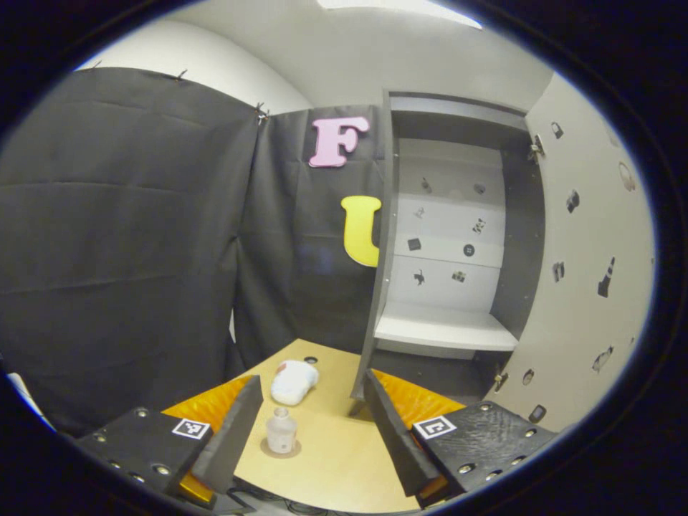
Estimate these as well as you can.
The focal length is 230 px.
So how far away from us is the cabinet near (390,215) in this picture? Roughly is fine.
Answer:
51 centimetres
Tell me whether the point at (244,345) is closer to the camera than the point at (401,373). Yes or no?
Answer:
no
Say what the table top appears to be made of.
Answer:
Light-coloured wood
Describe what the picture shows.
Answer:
A two-fingered gripper reaches over a wooden table holding a small bottle and a white object, beside an open cabinet and dark curtains with decorative letters.
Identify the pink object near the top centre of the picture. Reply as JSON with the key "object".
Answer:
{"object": "letter F"}
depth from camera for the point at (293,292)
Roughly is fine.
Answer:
123 centimetres
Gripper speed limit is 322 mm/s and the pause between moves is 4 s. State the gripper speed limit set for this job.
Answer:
The gripper speed limit is 322 mm/s.
